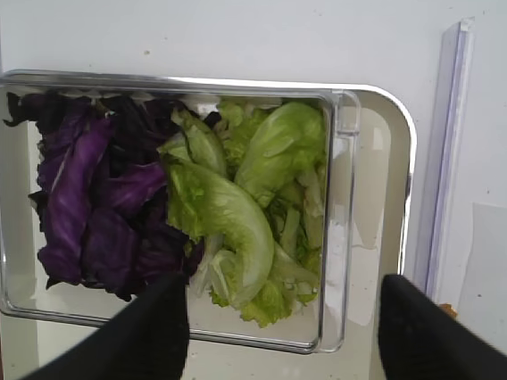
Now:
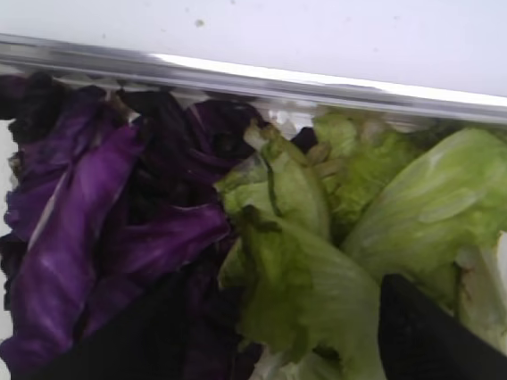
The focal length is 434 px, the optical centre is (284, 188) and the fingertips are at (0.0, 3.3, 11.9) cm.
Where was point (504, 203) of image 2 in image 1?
[316, 144]
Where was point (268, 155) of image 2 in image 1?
[184, 127]
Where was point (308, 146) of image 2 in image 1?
[214, 122]
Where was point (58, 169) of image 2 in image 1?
[65, 146]
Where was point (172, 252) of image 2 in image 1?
[138, 194]
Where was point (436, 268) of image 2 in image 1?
[283, 185]
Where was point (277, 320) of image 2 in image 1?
[188, 216]
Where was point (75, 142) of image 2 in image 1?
[74, 129]
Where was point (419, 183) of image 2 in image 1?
[264, 135]
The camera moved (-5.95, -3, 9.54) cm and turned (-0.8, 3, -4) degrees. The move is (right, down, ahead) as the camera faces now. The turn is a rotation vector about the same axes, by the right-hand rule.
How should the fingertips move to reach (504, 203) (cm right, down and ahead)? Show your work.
Same point in image 1: (316, 144)
Lens distortion: small
With the camera's turn undone = (316, 144) rotated by (0.8, -3, 4) degrees = (296, 140)
Shift in x = 296 - 504 = -208 px
Pixels from centre = 296 - 284 = 12 px
Depth = (focal length * move right - pixels from centre * move ahead) / shift = (434 * (-5.95) - 12 * 9.54) / (-208) = (-2582.3 - 114.48) / (-208) = -2696.78 / (-208) = 13.0 cm
Right of the camera = (x - centre x) * depth / focal length = (504 - 284) * 13.0 / 434 = 6.6 cm
Down from the camera = (y - centre y) * depth / focal length = (203 - 188) * 13.0 / 434 = 0.4 cm
Offset = (right, down, depth) - fingertips = (6.6, 0.4, 13.0) - (0.0, 3.3, 11.9) = (6.6, -2.9, 1.1) cm
If I closed now, would that point be between the fingertips? no
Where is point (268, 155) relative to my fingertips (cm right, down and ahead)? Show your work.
Same point in image 1: (184, 127)
Lens distortion: small
With the camera's turn undone = (184, 127) rotated by (0.8, -3, 4) degrees = (164, 112)
Shift in x = 164 - 268 = -104 px
Pixels from centre = 164 - 284 = -120 px
Depth = (focal length * move right - pixels from centre * move ahead) / shift = (434 * (-5.95) - (-120) * 9.54) / (-104) = (-2582.3 - (-1144.8)) / (-104) = -1437.5 / (-104) = 13.8 cm
Right of the camera = (x - centre x) * depth / focal length = (268 - 284) * 13.8 / 434 = -0.5 cm
Down from the camera = (y - centre y) * depth / focal length = (155 - 188) * 13.8 / 434 = -1.0 cm
Offset = (right, down, depth) - fingertips = (-0.5, -1.0, 13.8) - (0.0, 3.3, 11.9) = (-0.5, -4.3, 1.9) cm
If I closed now, would that point be between the fingertips? no
